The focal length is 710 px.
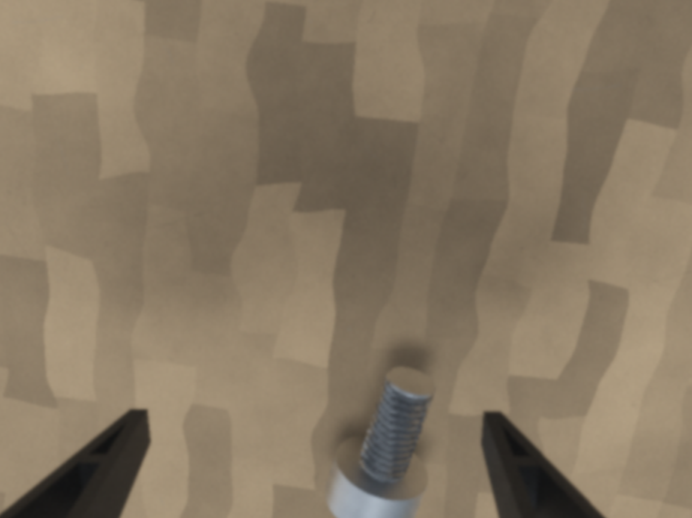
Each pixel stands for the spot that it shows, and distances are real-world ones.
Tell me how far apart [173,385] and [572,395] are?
0.131 meters

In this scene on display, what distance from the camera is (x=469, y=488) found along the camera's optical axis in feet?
0.817

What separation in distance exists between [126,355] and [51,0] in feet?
0.354

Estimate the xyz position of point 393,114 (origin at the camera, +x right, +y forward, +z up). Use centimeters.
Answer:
(1.3, 19.9, 4.1)

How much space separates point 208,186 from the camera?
0.208m

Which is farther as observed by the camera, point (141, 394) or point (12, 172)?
point (141, 394)

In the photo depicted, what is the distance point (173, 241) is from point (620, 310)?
0.140 m

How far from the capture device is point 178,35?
192mm

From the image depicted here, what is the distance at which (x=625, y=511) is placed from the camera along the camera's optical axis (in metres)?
0.252

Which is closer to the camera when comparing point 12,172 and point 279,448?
point 12,172

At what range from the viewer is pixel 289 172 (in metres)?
0.206

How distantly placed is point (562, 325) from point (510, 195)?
47 mm

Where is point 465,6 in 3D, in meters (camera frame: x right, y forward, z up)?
(0.032, 0.188, 0.067)

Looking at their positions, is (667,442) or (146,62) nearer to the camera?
(146,62)

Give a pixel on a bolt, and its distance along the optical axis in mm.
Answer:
[382, 466], 219 mm

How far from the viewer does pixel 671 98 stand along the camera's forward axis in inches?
7.73

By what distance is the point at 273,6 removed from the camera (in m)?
0.188

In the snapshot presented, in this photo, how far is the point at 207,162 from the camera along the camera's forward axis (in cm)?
20.5
